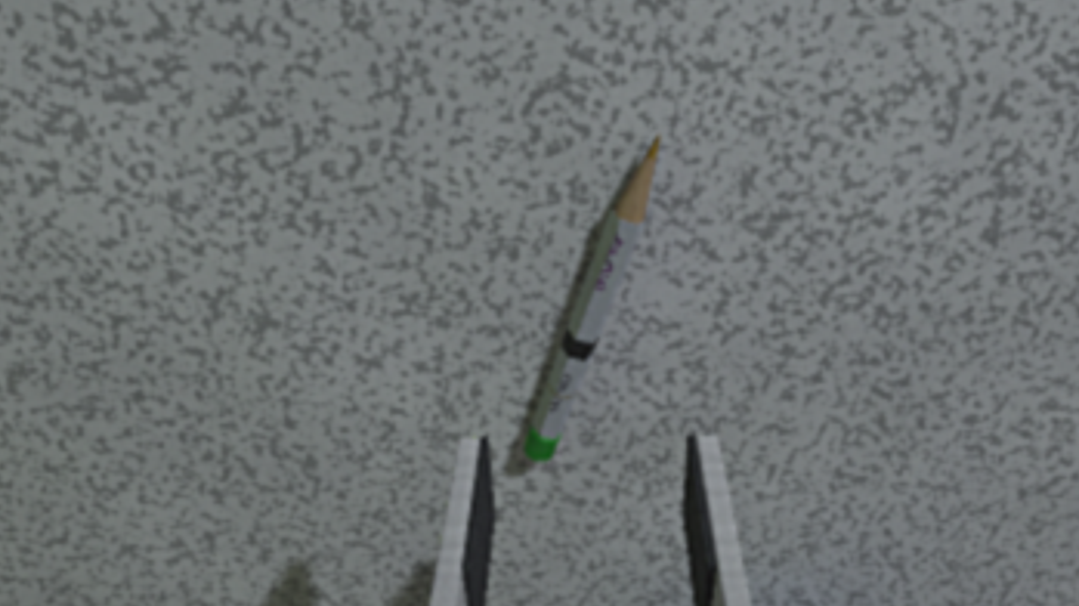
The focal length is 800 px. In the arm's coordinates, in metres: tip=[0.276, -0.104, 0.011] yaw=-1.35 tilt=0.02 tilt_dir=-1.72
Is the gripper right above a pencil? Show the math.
Pencil: pixel (592, 310)
Spot straight below the gripper: (581, 271)
Gap right in the image ~ 0.002 m
Gap up in the image ~ -0.006 m
Image right, in the arm's axes = (cos(yaw), sin(yaw)) = (cos(-1.35), sin(-1.35)) = (0.219, -0.976)
Image up, in the arm's axes = (-sin(yaw), cos(yaw)) = (0.976, 0.219)
Move = gap right * image right + gap up * image up = 0.002 * (0.219, -0.976) + (-0.006) * (0.976, 0.219) = (-0.005, -0.003) m
New position = tip + move = (0.276, -0.104) + (-0.005, -0.003) = (0.271, -0.107) m
Length of the move = sqrt((-0.005)**2 + (-0.003)**2) = 0.006 m
Lined up (within 0.02 m)? 0.006 < 0.02, so yes
